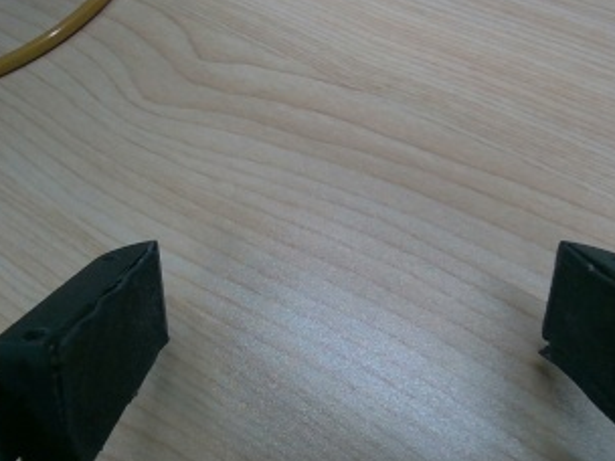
[INFO] extra depth of point x=104, y=215 over point x=482, y=324: 2.5 cm
[INFO] extra depth of point x=215, y=241 over point x=557, y=340: 3.4 cm
[INFO] extra depth of point x=553, y=79 over point x=468, y=219: 2.1 cm
[INFO] point x=557, y=340 to point x=104, y=215 straight line: 12.1 cm
[INFO] est. distance point x=553, y=79 to point x=369, y=201: 7.5 cm
